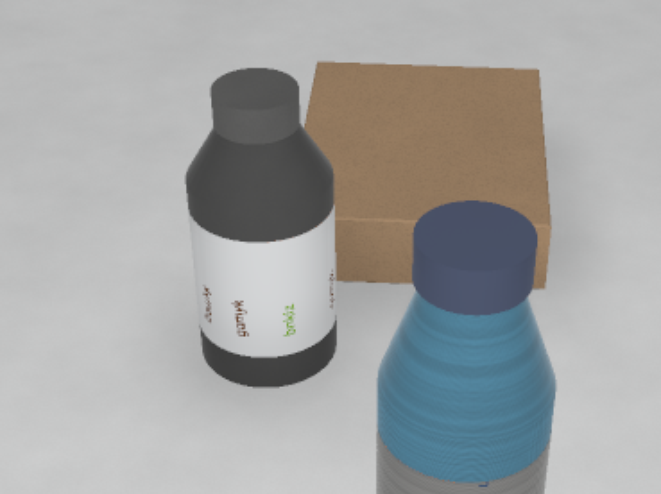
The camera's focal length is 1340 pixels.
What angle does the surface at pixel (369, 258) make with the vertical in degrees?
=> 0
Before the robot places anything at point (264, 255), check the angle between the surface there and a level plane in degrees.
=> 90
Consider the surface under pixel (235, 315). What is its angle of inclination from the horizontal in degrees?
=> 90
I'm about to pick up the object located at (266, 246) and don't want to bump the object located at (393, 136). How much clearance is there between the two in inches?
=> 0.6
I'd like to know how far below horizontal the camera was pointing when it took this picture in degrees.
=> 35
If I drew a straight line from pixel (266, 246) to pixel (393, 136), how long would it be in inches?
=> 5.6
